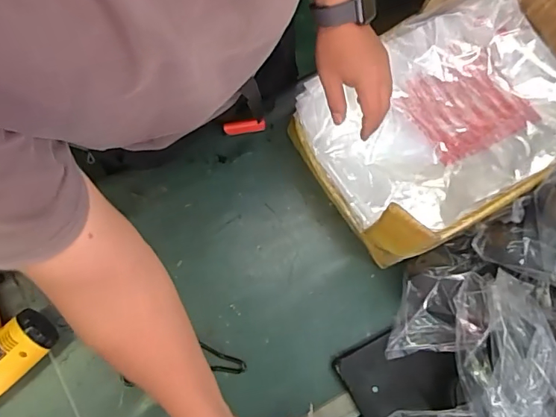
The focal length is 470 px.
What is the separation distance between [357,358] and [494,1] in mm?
602

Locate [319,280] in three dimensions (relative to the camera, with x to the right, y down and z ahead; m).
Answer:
(0.064, 0.121, 0.781)

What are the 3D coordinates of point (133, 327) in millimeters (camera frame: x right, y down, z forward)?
(-136, 112, 425)

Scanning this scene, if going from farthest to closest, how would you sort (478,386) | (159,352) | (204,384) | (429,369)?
1. (429,369)
2. (478,386)
3. (204,384)
4. (159,352)

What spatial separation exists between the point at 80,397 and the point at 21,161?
594 millimetres

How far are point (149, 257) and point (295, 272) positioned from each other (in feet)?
1.227

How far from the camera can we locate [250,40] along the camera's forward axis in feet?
1.493

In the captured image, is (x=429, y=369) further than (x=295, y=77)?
No

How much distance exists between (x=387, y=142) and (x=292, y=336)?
34.9 centimetres

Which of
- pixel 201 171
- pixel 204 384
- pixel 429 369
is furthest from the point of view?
pixel 201 171

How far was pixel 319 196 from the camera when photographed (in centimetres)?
82.4

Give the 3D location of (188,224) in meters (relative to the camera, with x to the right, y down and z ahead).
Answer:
(-0.157, 0.029, 0.799)

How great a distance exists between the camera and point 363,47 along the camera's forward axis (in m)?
0.574

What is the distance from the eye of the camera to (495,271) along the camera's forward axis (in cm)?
66.4

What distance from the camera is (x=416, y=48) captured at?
31.92 inches

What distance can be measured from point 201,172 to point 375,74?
35.6 centimetres

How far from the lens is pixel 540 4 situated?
2.498ft

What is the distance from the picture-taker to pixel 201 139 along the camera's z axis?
82.1 cm

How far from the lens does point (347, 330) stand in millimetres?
759

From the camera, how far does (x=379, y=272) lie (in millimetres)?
788

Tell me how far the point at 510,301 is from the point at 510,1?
1.563 ft

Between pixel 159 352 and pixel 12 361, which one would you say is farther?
pixel 12 361

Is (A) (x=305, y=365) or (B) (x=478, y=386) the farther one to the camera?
(A) (x=305, y=365)
